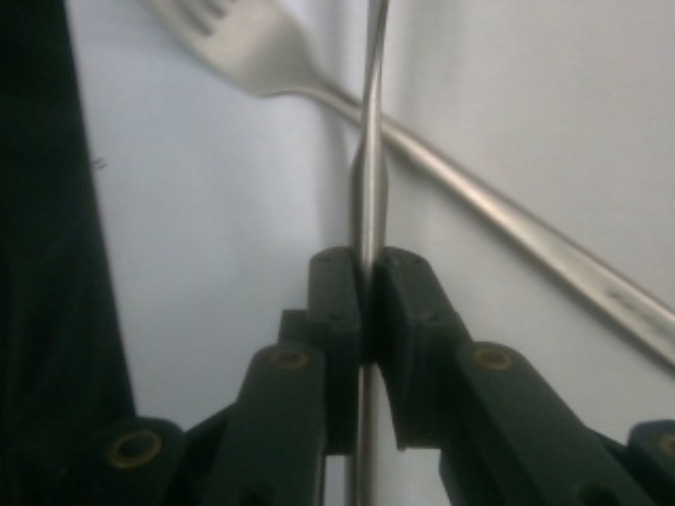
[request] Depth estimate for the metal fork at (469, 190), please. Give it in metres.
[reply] Looks like 0.122 metres.
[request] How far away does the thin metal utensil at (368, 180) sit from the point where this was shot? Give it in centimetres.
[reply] Approximately 10.8 centimetres.
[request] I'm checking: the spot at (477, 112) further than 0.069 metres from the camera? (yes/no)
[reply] Yes.
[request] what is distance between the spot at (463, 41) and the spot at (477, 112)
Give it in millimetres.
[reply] Straight line: 20 millimetres.
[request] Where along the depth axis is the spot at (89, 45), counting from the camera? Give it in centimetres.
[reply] It's roughly 11.8 centimetres from the lens.
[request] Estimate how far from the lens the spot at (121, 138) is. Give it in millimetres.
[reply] Estimated at 119 millimetres.
